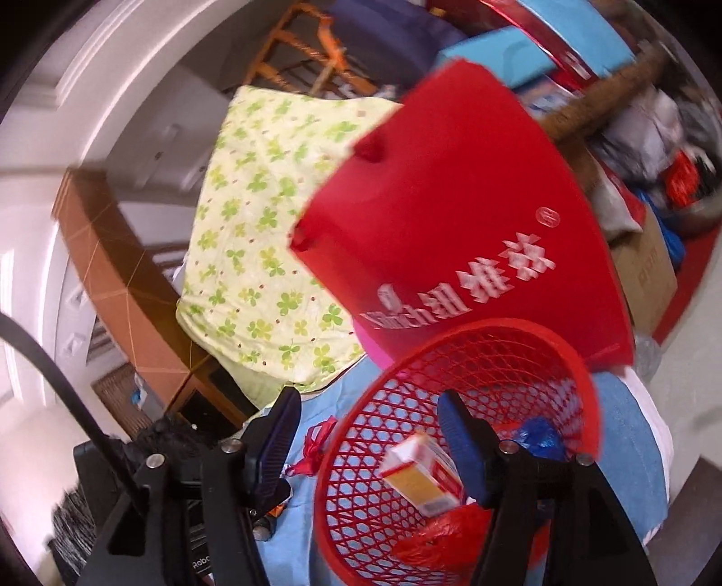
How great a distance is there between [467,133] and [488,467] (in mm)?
184

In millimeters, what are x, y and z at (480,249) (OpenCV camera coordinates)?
(87, -52, 192)

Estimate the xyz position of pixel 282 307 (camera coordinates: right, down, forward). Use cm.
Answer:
(-37.7, -4.9, 122.1)

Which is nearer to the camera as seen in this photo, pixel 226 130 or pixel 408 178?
pixel 408 178

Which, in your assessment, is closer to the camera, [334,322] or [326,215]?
[326,215]

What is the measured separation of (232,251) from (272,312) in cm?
36.4

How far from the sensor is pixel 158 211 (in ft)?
7.829

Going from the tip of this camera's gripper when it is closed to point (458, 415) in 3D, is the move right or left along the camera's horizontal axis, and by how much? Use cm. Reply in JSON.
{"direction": "right", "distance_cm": 3.4}

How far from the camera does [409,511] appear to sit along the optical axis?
229 mm

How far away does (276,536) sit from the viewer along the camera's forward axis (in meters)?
0.398

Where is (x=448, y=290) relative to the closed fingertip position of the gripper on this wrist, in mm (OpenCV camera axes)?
(70, -60, 100)

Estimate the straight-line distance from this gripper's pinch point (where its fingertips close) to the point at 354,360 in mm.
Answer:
900

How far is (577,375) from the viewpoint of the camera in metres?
0.126

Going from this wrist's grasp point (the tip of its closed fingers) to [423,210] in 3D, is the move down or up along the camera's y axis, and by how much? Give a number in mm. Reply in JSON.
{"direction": "up", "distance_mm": 116}

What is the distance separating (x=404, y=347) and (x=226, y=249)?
3.913ft

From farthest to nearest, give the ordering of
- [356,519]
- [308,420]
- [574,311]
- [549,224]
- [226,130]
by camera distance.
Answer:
[226,130], [308,420], [356,519], [574,311], [549,224]

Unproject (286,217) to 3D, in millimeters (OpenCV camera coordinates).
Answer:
(-348, -441, 1126)

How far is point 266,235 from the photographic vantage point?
3.800 ft

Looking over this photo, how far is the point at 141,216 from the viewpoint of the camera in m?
2.186

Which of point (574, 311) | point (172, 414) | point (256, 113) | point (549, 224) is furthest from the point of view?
point (172, 414)

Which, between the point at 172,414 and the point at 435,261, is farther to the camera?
the point at 172,414

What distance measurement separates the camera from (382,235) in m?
0.218

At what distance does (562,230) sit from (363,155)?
0.155 m

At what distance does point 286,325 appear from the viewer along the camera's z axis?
1219 millimetres

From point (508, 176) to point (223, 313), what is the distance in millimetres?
1377

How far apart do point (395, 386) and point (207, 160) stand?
12.425 feet

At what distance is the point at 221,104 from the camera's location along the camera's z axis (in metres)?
2.003
